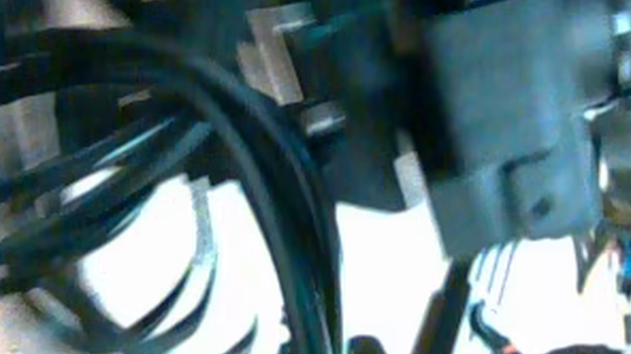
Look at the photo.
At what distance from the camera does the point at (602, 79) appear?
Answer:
128 mm
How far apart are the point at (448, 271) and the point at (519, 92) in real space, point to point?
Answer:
506 mm
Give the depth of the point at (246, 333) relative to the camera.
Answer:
434 mm
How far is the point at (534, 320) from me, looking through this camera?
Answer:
622 mm
